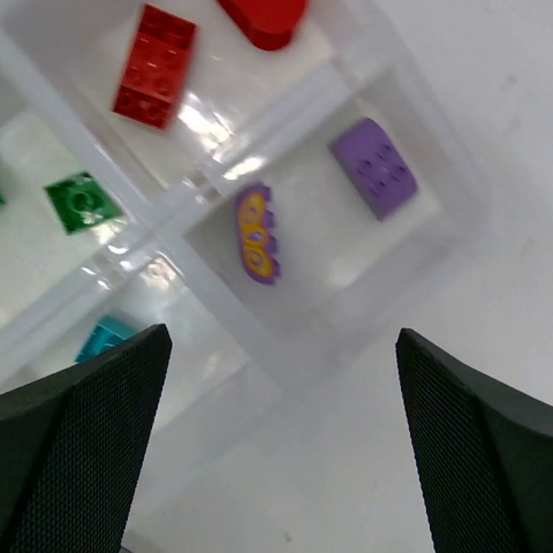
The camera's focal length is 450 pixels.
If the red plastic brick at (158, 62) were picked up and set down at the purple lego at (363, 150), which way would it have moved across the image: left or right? right
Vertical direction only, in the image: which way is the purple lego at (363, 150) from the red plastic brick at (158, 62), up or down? down
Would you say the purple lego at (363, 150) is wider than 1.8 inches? No.
